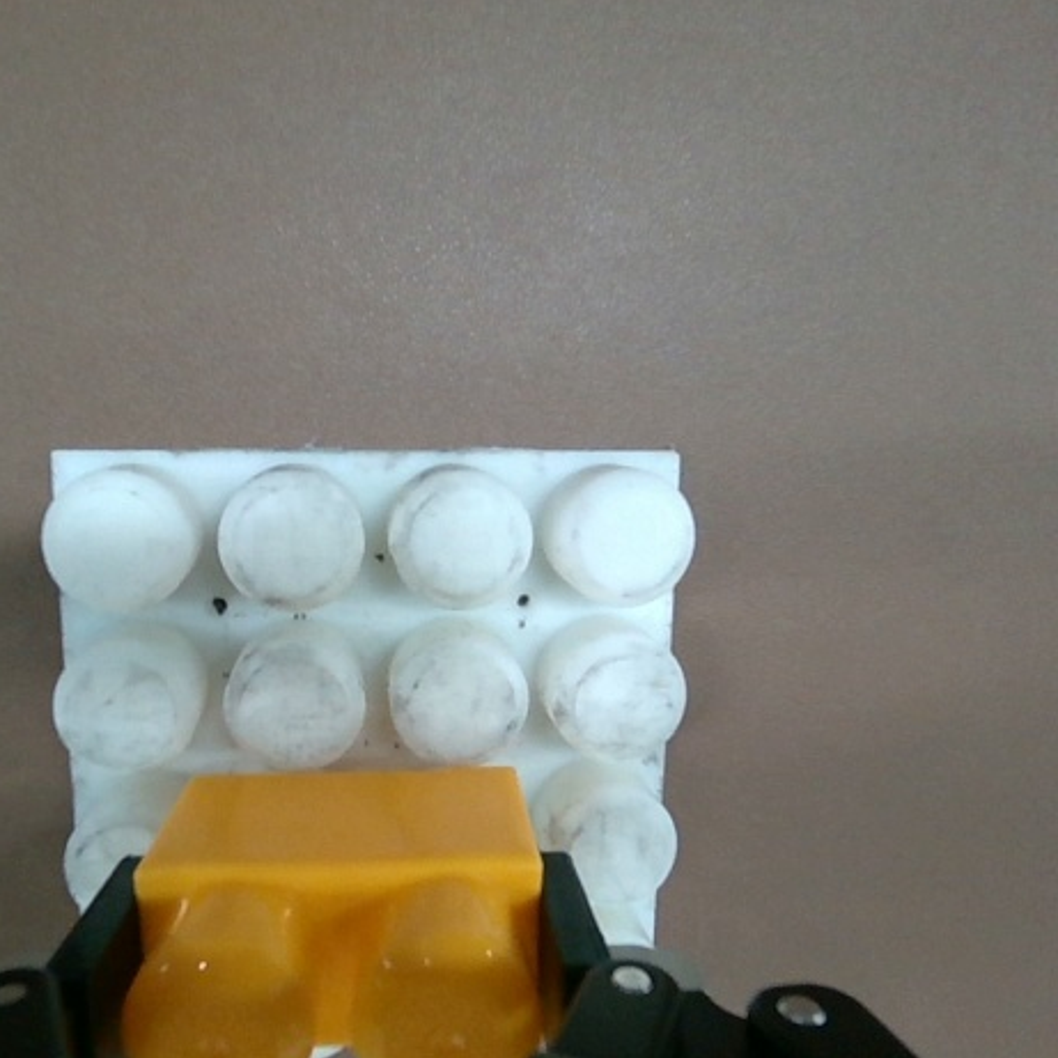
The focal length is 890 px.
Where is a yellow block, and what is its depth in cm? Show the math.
Location: (329, 907)
Opposite edges: (143, 932), (535, 932)
Size in the image = 535 - 143 = 392 px
Physical size ≈ 5.9 cm
Distance = focal length * physical size / size in the image = 890 * 5.9 / 392 = 13.4 cm
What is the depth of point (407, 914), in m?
0.126
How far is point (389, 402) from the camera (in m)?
0.180
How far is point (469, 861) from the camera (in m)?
0.133
